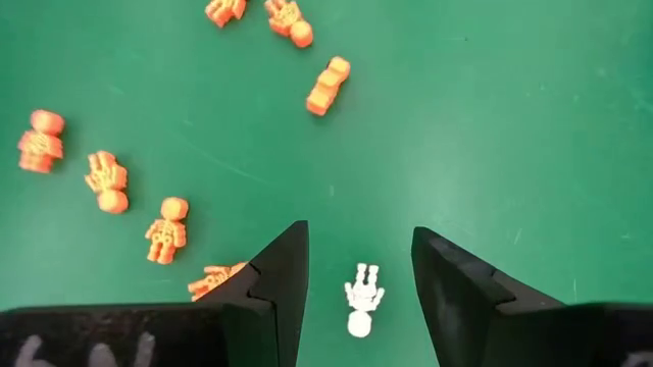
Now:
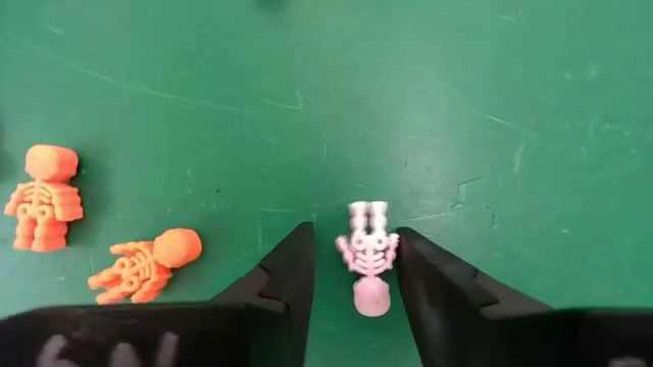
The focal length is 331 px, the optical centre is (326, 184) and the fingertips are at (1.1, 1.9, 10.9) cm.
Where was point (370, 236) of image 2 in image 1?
[366, 286]
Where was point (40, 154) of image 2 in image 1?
[171, 205]
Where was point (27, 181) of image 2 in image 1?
[160, 219]
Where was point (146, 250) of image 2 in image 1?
[225, 273]
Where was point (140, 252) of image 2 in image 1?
[221, 273]
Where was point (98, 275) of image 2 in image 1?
[194, 284]
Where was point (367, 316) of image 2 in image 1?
[356, 337]
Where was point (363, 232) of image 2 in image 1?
[361, 283]
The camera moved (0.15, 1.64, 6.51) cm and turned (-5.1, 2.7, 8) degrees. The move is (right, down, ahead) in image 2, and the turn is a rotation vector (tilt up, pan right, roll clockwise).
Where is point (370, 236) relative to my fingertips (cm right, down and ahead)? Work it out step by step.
Same point in image 1: (366, 286)
Lens distortion: small
With the camera's turn undone = (366, 286) rotated by (5.1, -2.7, -8) degrees = (361, 249)
Parallax in y = 249 − 236 = 13 px
Pixels from centre = 249 − 184 = 65 px
Depth = (focal length × move down − pixels from centre × move ahead) / parallax = (331 × 1.64 − 65 × 6.51) / 13 = (542.84 − 423.15) / 13 = 119.69 / 13 = 9.2 cm
Right of the camera = (x − centre x) × depth / focal length = (370 − 326) × 9.2 / 331 = 1.2 cm
Down from the camera = (y − centre y) × depth / focal length = (236 − 184) × 9.2 / 331 = 1.4 cm
Offset = (right, down, depth) − fingertips = (1.2, 1.4, 9.2) − (1.1, 1.9, 10.9) = (0.1, -0.5, -1.7) cm
Would closing now pinch that exact spot? yes
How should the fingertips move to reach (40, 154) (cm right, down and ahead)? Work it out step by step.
Same point in image 1: (171, 205)
Lens distortion: small
With the camera's turn undone = (171, 205) rotated by (5.1, -2.7, -8) degrees = (155, 199)
Parallax in x = 155 − 40 = 115 px
Pixels from centre = 155 − 326 = -171 px
Depth = (focal length × move right − pixels from centre × move ahead) / parallax = (331 × 0.15 − (-171) × 6.51) / 115 = (49.65 − (-1113.21)) / 115 = 1162.86 / 115 = 10.1 cm
Right of the camera ≈ -8.9 cm
Down from the camera ≈ -0.9 cm
Offset = (right, down, depth) − fingertips = (-8.9, -0.9, 10.1) − (1.1, 1.9, 10.9) = (-10.0, -2.8, -0.8) cm
Would closing now pinch that exact spot? no
